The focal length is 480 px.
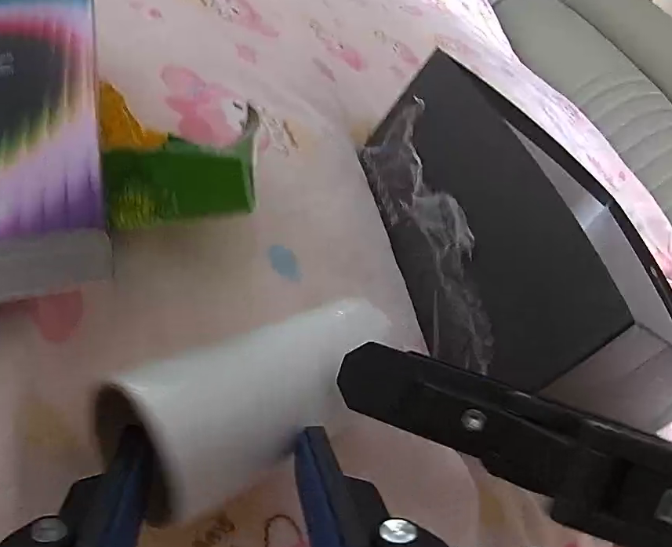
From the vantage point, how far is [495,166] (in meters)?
0.255

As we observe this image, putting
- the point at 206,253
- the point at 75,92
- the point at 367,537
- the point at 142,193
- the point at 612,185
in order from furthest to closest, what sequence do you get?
the point at 612,185
the point at 206,253
the point at 142,193
the point at 75,92
the point at 367,537

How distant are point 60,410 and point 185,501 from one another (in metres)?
0.048

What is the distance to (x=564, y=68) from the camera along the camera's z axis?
1050 millimetres

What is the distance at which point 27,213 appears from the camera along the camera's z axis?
102 mm

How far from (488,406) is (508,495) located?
175 mm

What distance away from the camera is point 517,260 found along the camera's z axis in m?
0.228

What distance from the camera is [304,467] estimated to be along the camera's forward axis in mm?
111

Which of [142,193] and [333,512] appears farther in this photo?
[142,193]

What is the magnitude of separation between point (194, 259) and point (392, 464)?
0.120 m

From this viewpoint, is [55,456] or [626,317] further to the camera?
[626,317]

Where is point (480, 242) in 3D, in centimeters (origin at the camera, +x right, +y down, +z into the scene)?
(7.8, -1.7, 25.1)

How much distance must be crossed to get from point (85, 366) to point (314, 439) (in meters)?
0.073

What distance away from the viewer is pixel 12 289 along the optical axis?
0.330 ft

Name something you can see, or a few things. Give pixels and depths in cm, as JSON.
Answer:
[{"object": "open dark grey cardboard box", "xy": [497, 220], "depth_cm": 24.5}, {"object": "green-wrapped yellow corn cob", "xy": [168, 167], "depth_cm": 15.8}, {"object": "brown cardboard core", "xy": [223, 410], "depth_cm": 11.3}]

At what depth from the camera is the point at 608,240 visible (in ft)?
1.554

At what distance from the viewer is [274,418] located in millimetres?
123

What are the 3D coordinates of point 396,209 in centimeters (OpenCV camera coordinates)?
(4.1, -4.2, 31.5)
